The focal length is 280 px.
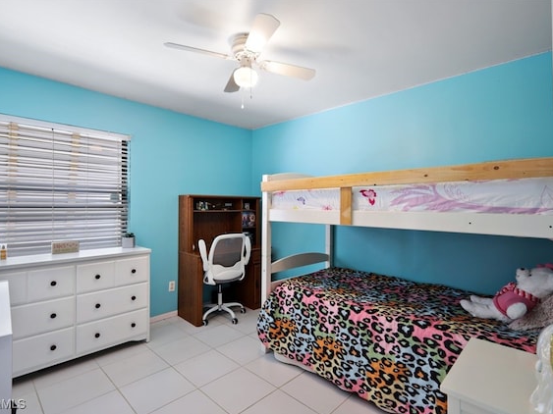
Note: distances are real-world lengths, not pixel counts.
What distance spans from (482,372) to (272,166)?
10.1ft

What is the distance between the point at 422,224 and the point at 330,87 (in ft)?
5.21

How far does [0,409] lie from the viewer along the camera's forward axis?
76 cm

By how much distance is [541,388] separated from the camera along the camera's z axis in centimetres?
91

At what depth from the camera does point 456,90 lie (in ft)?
7.75

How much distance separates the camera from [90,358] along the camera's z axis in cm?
231

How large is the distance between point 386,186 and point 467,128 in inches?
44.8

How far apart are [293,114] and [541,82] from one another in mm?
2171

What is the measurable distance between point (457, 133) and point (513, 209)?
125 centimetres

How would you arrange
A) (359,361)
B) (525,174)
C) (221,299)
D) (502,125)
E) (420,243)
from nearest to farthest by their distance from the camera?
(525,174) → (359,361) → (502,125) → (420,243) → (221,299)

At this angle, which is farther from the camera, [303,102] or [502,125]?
[303,102]

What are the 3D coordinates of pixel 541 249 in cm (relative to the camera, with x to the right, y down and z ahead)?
(187, 30, 202)

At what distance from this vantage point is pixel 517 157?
2.10 metres

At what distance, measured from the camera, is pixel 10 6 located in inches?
59.2

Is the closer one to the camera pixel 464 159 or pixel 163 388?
pixel 163 388

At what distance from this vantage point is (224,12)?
5.13 ft

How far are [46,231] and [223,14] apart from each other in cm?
235

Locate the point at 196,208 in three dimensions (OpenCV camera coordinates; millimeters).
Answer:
(-944, 16, 3311)

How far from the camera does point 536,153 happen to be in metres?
2.04

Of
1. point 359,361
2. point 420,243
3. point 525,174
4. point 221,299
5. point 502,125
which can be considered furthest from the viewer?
point 221,299

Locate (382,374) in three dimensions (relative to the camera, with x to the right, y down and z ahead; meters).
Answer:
(0.64, 1.01, 1.71)

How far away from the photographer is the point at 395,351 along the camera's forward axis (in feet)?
5.45

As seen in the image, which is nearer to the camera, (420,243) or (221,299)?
(420,243)
